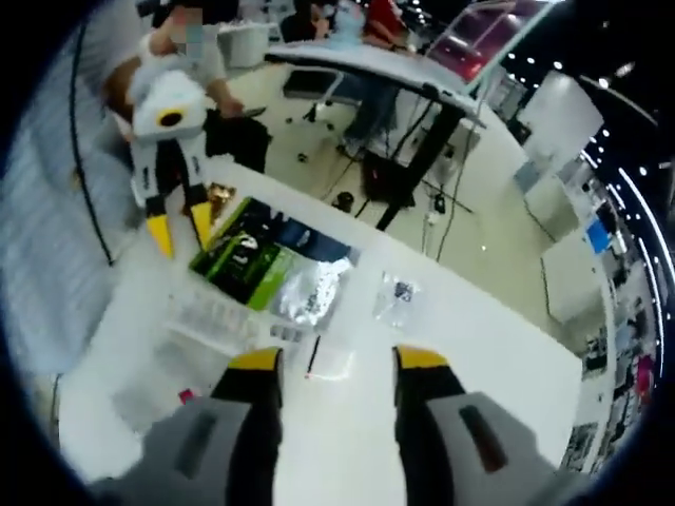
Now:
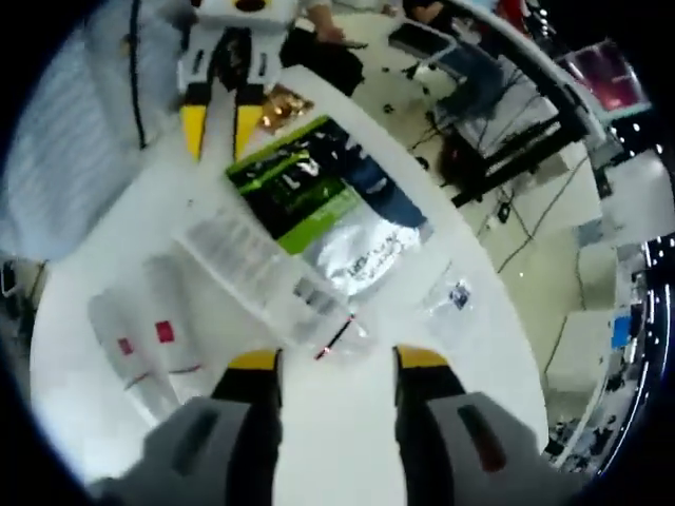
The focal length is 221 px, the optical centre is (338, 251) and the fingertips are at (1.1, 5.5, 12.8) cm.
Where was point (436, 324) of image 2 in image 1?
[392, 319]
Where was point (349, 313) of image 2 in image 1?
[317, 336]
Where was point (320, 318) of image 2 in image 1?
[296, 347]
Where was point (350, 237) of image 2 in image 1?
[297, 284]
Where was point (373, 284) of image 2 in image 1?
[328, 310]
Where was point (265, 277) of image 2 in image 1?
[247, 333]
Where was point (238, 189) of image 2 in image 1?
[204, 276]
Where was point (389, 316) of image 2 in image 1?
[351, 328]
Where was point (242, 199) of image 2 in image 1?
[210, 283]
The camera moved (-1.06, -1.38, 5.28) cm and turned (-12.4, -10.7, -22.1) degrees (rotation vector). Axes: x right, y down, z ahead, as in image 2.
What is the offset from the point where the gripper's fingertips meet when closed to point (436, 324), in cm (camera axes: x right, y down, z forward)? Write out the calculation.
In image 1: (392, 319)
Lens distortion: large, but it mostly cancels out here
Without the rotation = (392, 319) rotated by (12.4, 10.7, 22.1) degrees = (412, 295)
Parallax in y = 295 − 324 = -29 px
Pixels from centre = 295 − 251 = 44 px
Depth = (focal length × move down − pixels from centre × move ahead) / parallax = (221 × (-1.38) − 44 × 5.28) / (-29) = (-304.98 − 232.32) / (-29) = -537.3 / (-29) = 18.5 cm
Right of the camera ≈ 9.1 cm
Down from the camera ≈ 6.8 cm
From the fingertips = (right, down, depth) − fingertips = (9.1, 6.8, 18.5) − (1.1, 5.5, 12.8) = (8.0, 1.3, 5.7) cm
Between the fingers? no
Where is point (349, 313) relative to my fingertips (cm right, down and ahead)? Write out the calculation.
In image 1: (317, 336)
Lens distortion: too large to triangulate
Estimated depth ≈ 14.1 cm
Right of the camera = (x − centre x) × depth / focal length = (349 − 338) × 14.1 / 221 = 0.7 cm
Down from the camera = (y − centre y) × depth / focal length = (313 − 251) × 14.1 / 221 = 4.0 cm
From the fingertips = (right, down, depth) − fingertips = (0.7, 4.0, 14.1) − (1.1, 5.5, 12.8) = (-0.4, -1.5, 1.3) cm
Between the fingers? maybe
